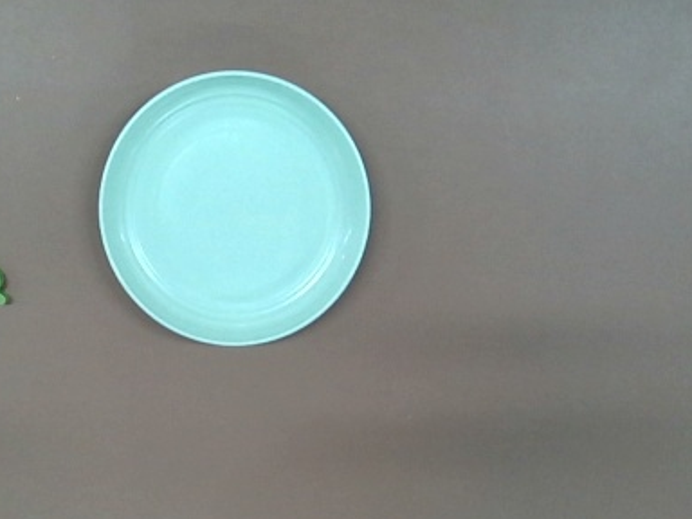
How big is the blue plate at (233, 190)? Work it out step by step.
Actual span: about 19.9 cm
Edge pixels: (234, 72), (234, 345)
Span in pixels = 345 - 72 = 273 px
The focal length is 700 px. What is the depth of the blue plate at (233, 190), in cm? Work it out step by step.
Depth = focal length * actual span / span in pixels = 700 * 19.9 / 273 = 51.0 cm
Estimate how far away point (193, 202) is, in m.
0.528
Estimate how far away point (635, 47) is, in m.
0.507
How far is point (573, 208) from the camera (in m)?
0.537
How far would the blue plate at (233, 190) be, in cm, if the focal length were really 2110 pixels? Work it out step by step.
Depth = focal length * actual span / span in pixels = 2110 * 19.9 / 273 = 153.8 cm
